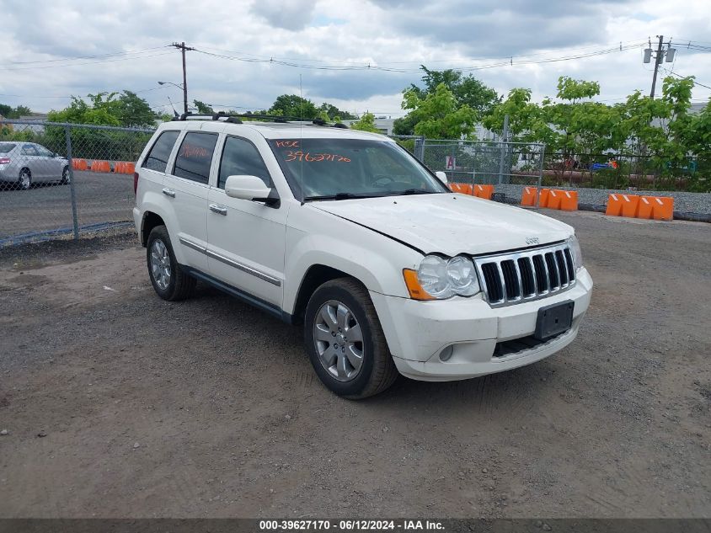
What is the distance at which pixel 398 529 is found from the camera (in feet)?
9.11

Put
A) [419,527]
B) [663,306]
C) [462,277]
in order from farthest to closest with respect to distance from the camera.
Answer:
1. [663,306]
2. [462,277]
3. [419,527]

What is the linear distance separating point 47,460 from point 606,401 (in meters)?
3.66

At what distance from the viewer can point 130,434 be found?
3546mm

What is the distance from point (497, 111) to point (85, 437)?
23.7 meters

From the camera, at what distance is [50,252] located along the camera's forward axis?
8.67 metres

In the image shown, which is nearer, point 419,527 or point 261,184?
point 419,527

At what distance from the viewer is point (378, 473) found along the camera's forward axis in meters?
3.21

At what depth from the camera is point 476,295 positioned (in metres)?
3.50

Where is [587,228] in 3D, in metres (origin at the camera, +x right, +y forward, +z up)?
(5.05, 12.51, 0.82)

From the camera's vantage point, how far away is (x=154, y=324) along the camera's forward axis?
18.2 ft

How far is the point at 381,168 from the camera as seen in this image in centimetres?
501

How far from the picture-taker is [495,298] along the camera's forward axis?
11.6 feet

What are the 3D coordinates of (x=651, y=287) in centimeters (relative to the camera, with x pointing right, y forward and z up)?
(377, 732, -27)

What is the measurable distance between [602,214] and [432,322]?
13.8m

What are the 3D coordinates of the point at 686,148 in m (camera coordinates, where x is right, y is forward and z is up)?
(11.19, 19.48, 3.99)

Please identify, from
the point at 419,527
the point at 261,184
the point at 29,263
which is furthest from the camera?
the point at 29,263

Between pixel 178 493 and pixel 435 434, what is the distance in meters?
1.56

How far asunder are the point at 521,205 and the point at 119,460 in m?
14.4

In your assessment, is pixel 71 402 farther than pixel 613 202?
No

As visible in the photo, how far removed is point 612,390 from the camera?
4.31 meters

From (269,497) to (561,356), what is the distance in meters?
2.96

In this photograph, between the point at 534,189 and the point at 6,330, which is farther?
the point at 534,189
